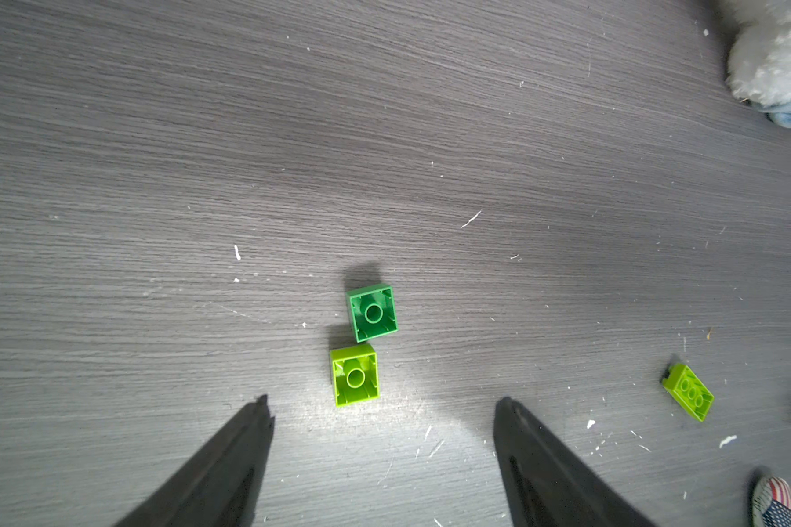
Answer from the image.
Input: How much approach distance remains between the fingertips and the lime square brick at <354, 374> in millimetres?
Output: 93 mm
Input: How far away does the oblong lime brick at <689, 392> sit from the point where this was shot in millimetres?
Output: 330 mm
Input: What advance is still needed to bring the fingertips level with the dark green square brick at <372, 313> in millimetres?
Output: 115 mm
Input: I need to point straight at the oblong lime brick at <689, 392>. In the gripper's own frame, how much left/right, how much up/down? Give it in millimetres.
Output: Right 351 mm, down 192 mm
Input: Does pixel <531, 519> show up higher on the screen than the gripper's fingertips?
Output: No
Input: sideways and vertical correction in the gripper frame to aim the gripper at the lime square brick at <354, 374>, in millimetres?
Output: Left 16 mm, down 84 mm
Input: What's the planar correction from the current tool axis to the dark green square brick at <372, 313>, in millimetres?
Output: Left 2 mm, down 48 mm
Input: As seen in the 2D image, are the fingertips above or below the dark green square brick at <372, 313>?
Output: Below
